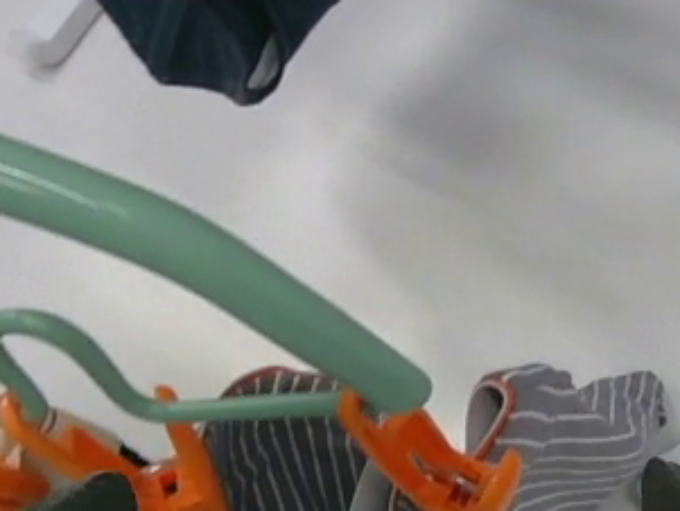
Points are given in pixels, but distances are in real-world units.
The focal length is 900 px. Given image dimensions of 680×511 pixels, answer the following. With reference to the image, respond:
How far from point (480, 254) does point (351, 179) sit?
0.10 metres

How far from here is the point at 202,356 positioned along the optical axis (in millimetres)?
523

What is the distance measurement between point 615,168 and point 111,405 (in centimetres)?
31.6

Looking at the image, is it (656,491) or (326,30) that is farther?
(326,30)

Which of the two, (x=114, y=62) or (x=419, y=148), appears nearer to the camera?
(x=419, y=148)

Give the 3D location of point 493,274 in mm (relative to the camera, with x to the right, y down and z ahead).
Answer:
(82, 11, 476)

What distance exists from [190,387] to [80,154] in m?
0.22

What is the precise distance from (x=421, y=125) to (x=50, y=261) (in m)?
0.26

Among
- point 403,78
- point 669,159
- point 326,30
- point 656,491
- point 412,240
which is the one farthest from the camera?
point 326,30

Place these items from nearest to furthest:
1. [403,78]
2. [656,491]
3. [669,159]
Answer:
1. [656,491]
2. [669,159]
3. [403,78]

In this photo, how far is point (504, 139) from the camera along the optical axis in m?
0.52

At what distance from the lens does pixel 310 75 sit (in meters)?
0.60

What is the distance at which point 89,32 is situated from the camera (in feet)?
2.32

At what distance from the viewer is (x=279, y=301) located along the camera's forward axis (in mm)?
130

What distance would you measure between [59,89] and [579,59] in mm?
379

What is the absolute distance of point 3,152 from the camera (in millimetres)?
114

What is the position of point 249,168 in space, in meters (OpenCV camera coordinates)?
(-0.055, -0.053, 0.579)

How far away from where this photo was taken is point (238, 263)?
4.91 inches

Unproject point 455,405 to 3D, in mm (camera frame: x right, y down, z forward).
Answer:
(59, 77, 448)

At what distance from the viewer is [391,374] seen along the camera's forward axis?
0.15 metres

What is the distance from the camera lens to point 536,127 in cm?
51.2

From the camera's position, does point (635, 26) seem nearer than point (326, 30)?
Yes

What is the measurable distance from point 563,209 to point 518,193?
0.03m
